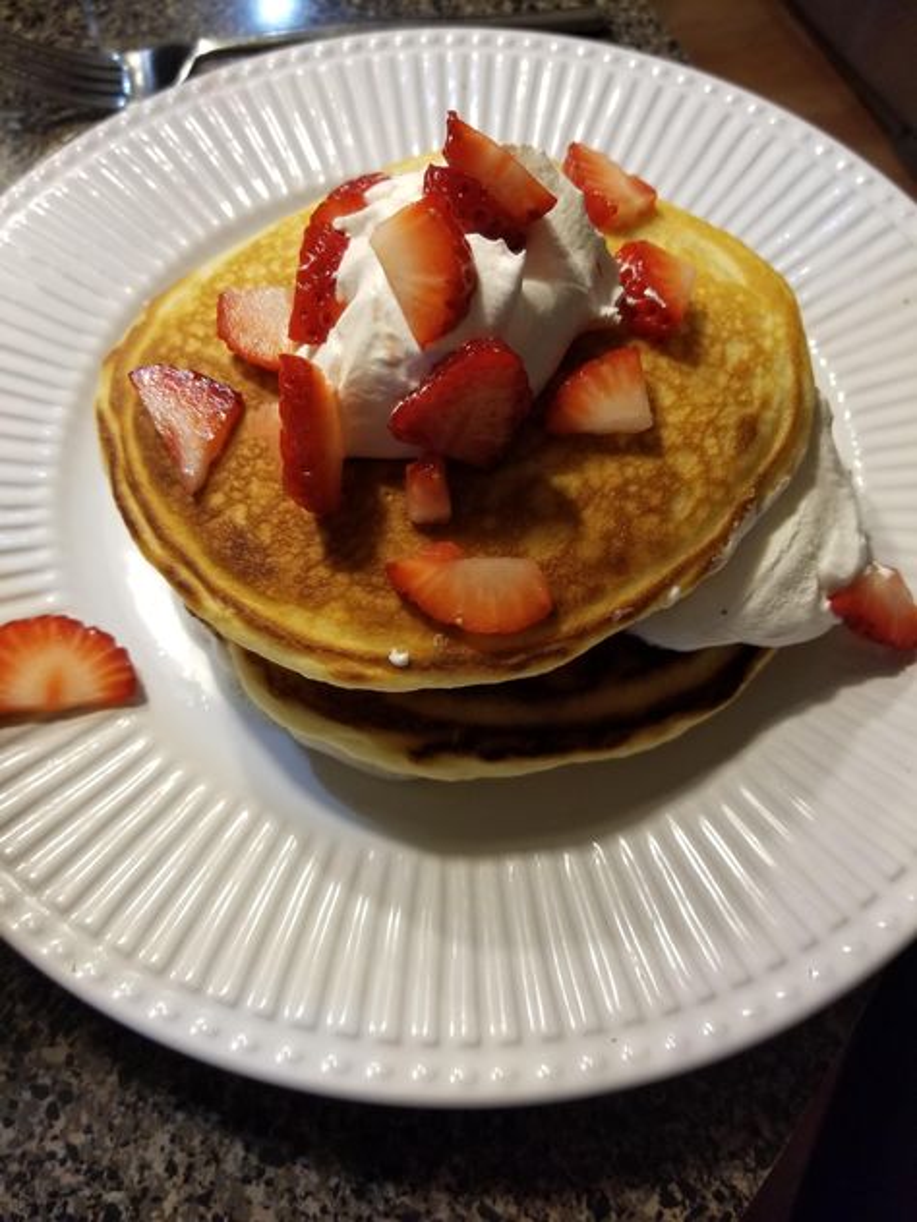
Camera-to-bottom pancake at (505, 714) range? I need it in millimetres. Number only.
305
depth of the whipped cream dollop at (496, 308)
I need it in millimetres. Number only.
281
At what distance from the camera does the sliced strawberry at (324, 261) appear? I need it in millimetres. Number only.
295
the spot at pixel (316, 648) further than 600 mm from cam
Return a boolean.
False
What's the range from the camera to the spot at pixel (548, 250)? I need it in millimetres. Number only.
293
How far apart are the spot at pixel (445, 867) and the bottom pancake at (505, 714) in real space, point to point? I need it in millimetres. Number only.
30
